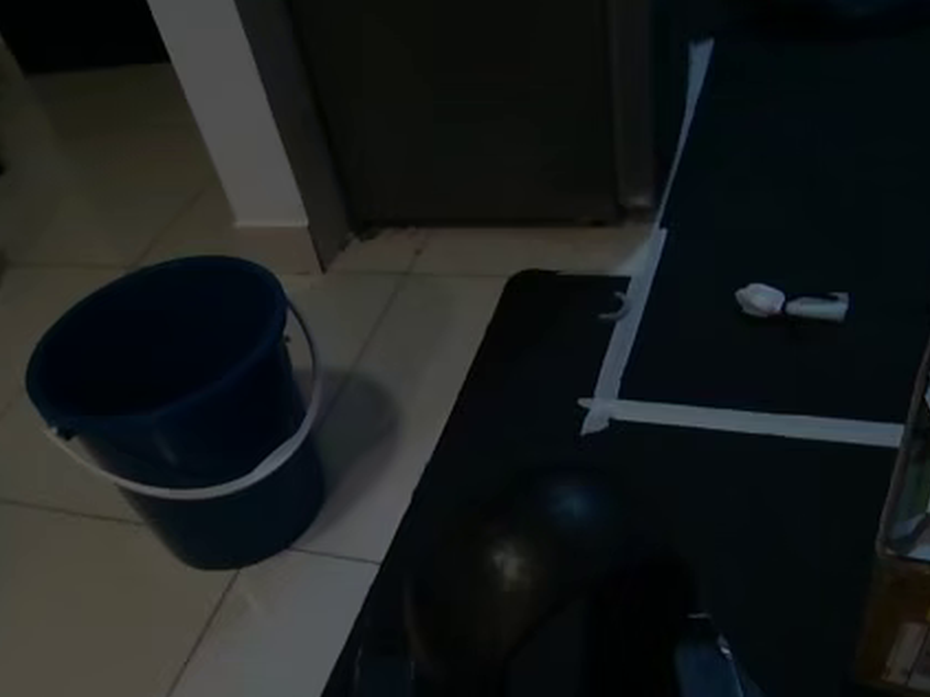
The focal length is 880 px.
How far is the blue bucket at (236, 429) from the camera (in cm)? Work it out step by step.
Actual span: about 32.0 cm
Edge pixels: (99, 293), (317, 510)
Span in pixels = sqrt((317 - 99)^2 + (510 - 293)^2) = 308 px
Depth = focal length * actual span / span in pixels = 880 * 32.0 / 308 = 91.4 cm
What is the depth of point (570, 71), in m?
1.075
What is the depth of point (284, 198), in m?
1.221
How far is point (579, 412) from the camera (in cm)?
98.0
